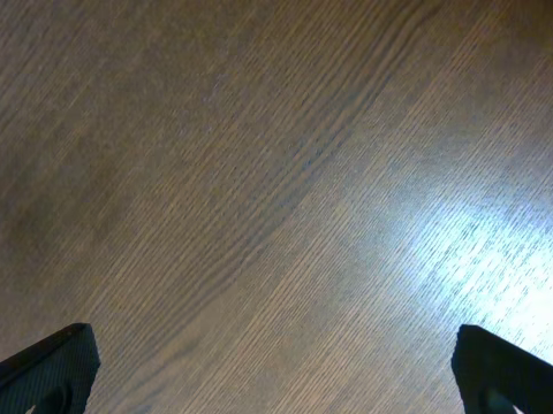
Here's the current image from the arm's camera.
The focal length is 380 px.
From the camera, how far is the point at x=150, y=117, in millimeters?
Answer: 230 mm
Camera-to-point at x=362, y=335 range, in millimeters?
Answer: 251 mm
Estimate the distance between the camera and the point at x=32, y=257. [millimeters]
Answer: 227 mm
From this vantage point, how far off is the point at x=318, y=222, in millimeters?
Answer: 244 mm
